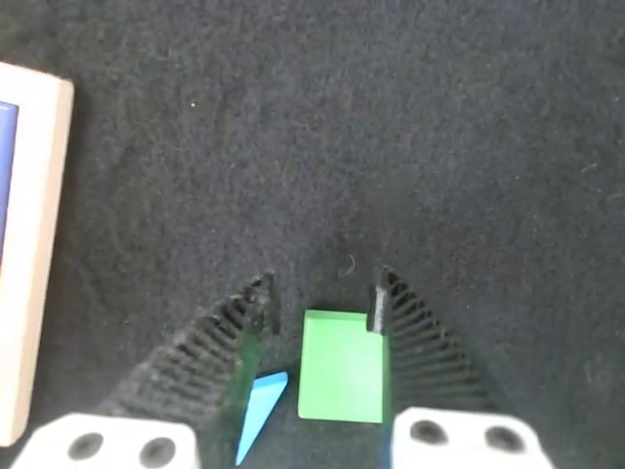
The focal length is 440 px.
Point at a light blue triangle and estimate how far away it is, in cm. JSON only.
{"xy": [259, 403], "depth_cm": 13.9}
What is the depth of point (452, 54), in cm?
13.3
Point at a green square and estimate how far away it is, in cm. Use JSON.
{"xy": [342, 367], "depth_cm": 13.9}
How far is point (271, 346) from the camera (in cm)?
14.7
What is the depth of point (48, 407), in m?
0.152
